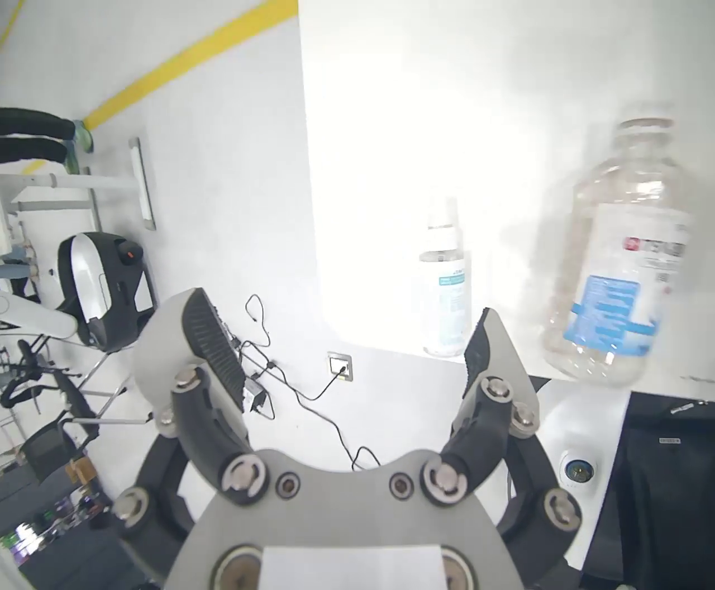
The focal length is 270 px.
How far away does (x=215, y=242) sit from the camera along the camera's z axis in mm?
1257

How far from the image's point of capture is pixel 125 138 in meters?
1.365

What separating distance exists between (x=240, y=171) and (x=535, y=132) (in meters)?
1.133

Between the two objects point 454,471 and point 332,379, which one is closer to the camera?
point 454,471

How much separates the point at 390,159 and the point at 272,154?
2.976 ft

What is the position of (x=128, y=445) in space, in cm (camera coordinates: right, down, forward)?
(-223.1, 149.0, 256.4)

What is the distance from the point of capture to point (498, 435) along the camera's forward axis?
72 mm

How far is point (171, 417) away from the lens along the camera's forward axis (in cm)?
8.4

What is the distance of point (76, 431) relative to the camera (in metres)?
1.745

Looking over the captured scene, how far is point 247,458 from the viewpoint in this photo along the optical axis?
0.201 ft

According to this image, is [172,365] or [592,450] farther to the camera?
[592,450]

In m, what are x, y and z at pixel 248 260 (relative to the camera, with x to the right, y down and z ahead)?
(-0.439, -0.169, 1.186)

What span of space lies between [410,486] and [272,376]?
1.335 m

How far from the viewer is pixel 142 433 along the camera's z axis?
230.6 cm

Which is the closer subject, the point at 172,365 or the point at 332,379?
the point at 172,365

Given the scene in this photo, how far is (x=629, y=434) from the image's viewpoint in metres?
0.489

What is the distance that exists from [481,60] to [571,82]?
66 mm
